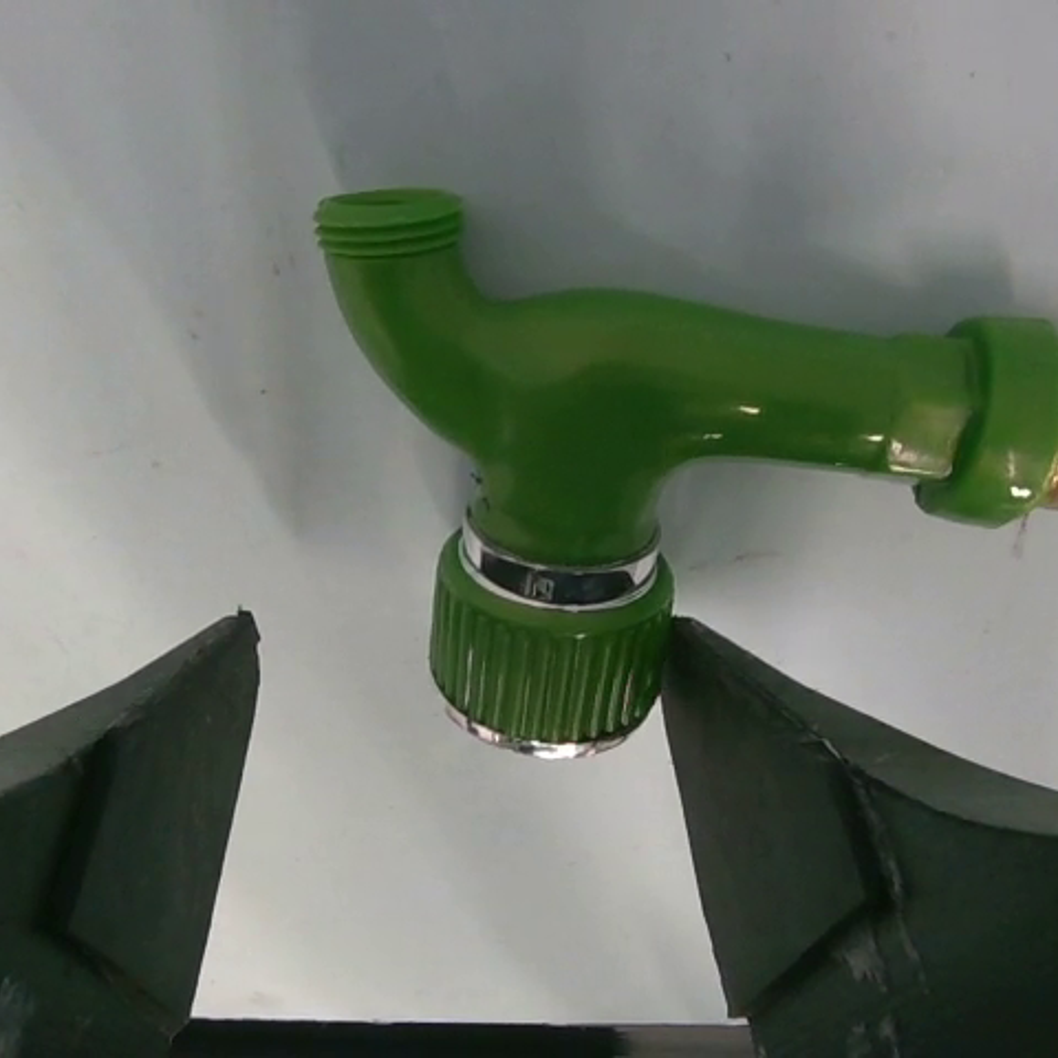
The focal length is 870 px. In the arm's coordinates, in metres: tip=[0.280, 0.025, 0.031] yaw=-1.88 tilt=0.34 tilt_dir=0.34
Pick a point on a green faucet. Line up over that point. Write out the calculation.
Green faucet: at (578, 395)
Spot straight below the gripper: (456, 631)
Gap right in the image ~ 0.018 m
Gap up in the image ~ 0.050 m
Image right, in the arm's axes = (cos(yaw), sin(yaw)) = (cos(-1.88), sin(-1.88)) = (-0.304, -0.953)
Image up, in the arm's axes = (-sin(yaw), cos(yaw)) = (0.953, -0.304)
Move = gap right * image right + gap up * image up = 0.018 * (-0.304, -0.953) + 0.050 * (0.953, -0.304) = (0.042, -0.032) m
New position = tip + move = (0.280, 0.025) + (0.042, -0.032) = (0.322, -0.007) m
Distance to move = sqrt(0.042**2 + (-0.032)**2) = 0.053 m
Already lined up (within 0.02 m)? 0.053 >= 0.02, so no
